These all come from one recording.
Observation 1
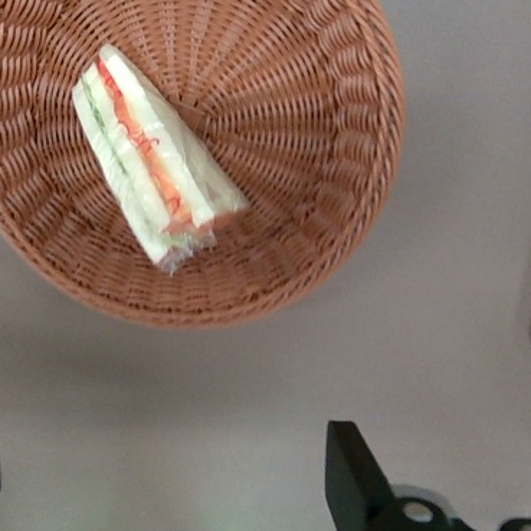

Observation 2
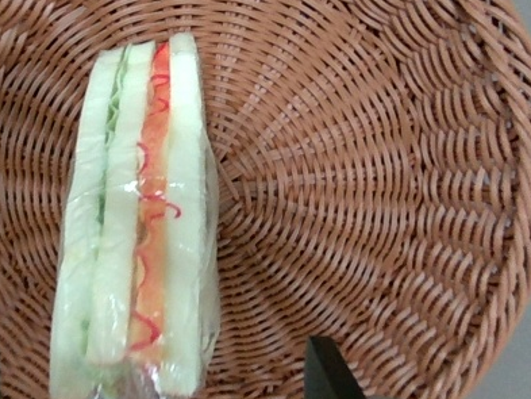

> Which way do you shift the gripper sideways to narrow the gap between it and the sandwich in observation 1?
Left
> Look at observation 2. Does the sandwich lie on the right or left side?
Left
